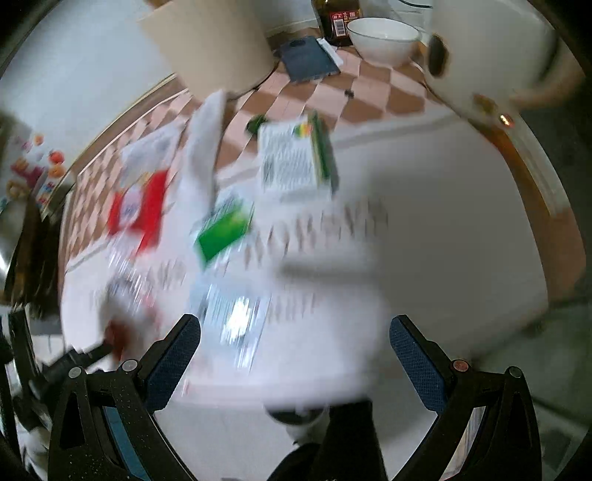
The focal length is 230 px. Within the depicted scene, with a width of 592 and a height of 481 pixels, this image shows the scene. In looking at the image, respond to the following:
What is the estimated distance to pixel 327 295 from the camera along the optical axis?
20.5 cm

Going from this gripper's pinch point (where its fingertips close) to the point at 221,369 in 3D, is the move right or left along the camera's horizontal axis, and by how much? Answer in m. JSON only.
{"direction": "left", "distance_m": 0.078}

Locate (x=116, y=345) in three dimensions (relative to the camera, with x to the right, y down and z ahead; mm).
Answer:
(-272, 136, 258)

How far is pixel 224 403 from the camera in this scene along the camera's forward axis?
0.680 ft

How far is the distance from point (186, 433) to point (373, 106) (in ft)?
5.473

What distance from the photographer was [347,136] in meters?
0.233

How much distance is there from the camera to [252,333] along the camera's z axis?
215mm

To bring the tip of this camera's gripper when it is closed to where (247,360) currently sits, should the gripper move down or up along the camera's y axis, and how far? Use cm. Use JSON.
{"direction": "down", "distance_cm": 6.7}

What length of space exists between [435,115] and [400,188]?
13.4 cm

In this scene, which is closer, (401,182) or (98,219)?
(401,182)

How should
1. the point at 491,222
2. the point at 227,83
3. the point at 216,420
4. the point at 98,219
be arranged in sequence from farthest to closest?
the point at 216,420 → the point at 98,219 → the point at 227,83 → the point at 491,222

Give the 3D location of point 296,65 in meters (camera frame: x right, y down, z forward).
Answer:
(0.004, -0.302, 0.271)

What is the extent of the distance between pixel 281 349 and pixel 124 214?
0.332 meters

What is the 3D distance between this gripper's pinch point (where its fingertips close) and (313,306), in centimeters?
7.9

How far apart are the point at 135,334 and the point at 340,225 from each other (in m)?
0.303

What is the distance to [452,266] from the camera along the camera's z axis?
0.592 ft

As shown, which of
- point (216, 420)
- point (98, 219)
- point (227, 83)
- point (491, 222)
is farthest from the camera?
point (216, 420)

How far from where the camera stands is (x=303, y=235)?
8.74 inches

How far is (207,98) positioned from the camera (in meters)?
0.275

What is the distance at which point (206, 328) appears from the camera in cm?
22.9

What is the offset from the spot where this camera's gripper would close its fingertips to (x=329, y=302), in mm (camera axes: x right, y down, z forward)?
(31, 4, 74)

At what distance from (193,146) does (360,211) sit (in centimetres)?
22.7

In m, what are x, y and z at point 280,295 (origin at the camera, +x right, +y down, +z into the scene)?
(-0.012, 0.036, 0.216)

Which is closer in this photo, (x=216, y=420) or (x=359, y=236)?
(x=359, y=236)

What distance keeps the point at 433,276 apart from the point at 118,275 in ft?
1.360

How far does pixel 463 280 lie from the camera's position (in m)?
0.175

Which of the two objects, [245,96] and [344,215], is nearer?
[344,215]
